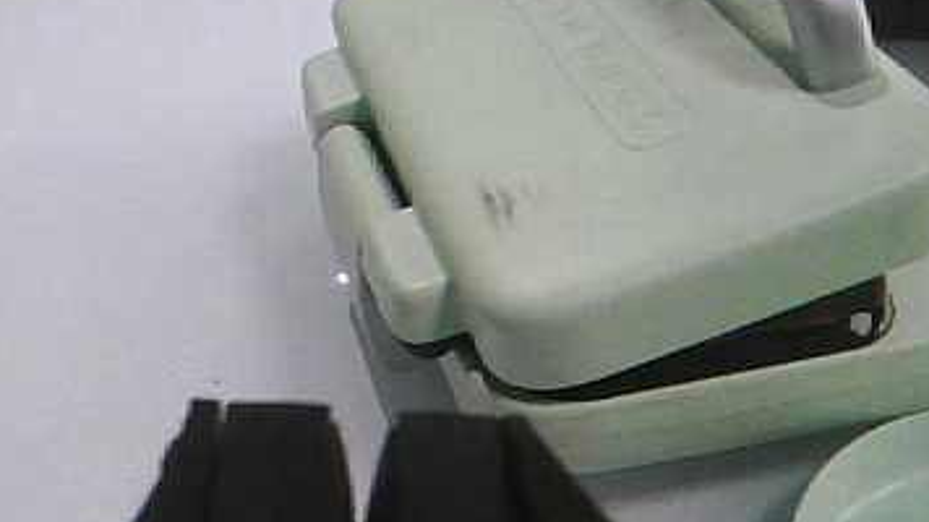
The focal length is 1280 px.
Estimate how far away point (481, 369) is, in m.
0.411
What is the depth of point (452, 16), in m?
0.519
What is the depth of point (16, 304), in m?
0.553
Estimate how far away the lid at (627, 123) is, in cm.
43.9
